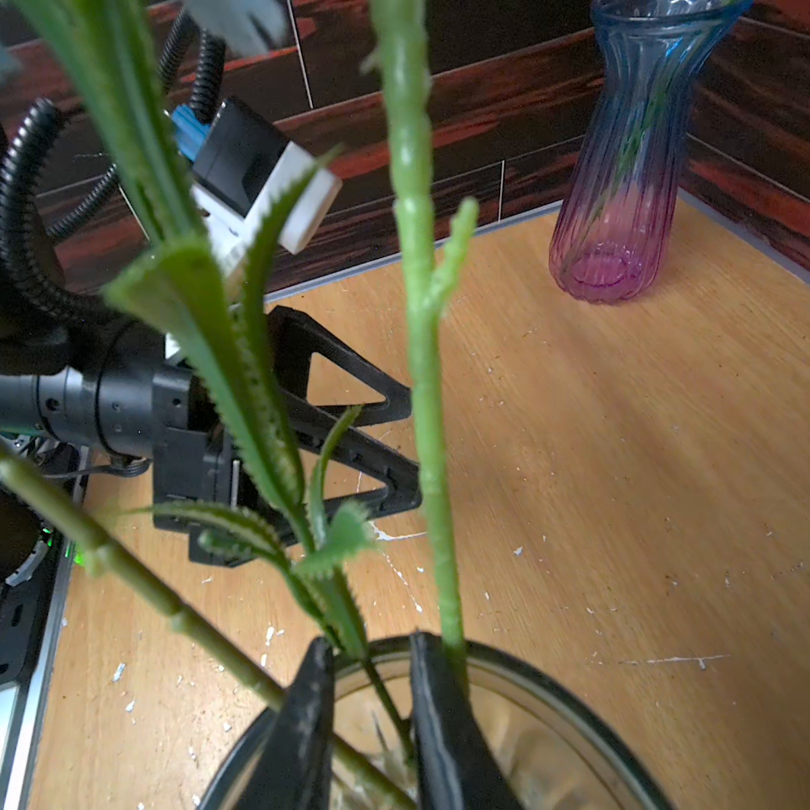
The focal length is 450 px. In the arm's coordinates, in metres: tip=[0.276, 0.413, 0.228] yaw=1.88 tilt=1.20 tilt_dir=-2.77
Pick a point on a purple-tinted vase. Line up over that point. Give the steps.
Purple-tinted vase: pixel (658, 38)
Going straight down, the gripper lands at: (421, 772)
Gap right in the picture ≈ 0.204 m
Gap up in the picture ≈ 0.360 m
Picture right, in the arm's axes = (cos(yaw), sin(yaw)) = (cos(1.88), sin(1.88)) = (-0.304, 0.953)
Picture up, in the arm's axes = (-sin(yaw), cos(yaw)) = (-0.953, -0.304)
Move = gap right × picture right + gap up × picture up = 0.204 × (-0.304, 0.953) + 0.360 × (-0.953, -0.304) = (-0.405, 0.085) m
Goal = tip + move = (0.276, 0.413) + (-0.405, 0.085) = (-0.129, 0.498) m
Distance to move = √((-0.405)² + 0.085²) = 0.414 m
Already lined up (within 0.02 m)? 0.414 ≥ 0.02, so no
